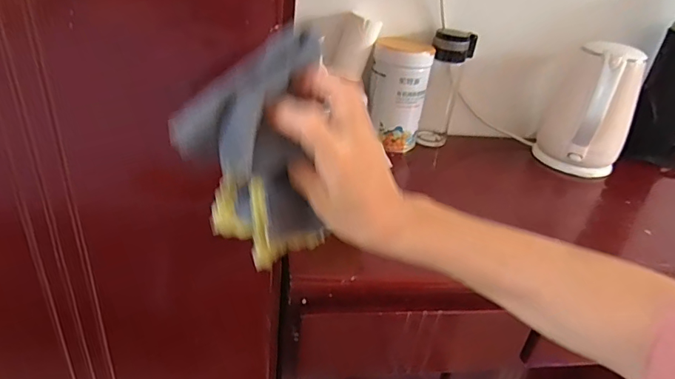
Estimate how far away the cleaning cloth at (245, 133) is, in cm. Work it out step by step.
Edge pixels: (260, 45), (263, 270)
Physical size ≈ 18.6 cm
Apparent size = √((263 - 260)² + (270 - 45)²) = 225 px
Focal length ≈ 450 px
Depth = focal length · physical size / apparent size = 450 · 18.6 / 225 = 37.2 cm
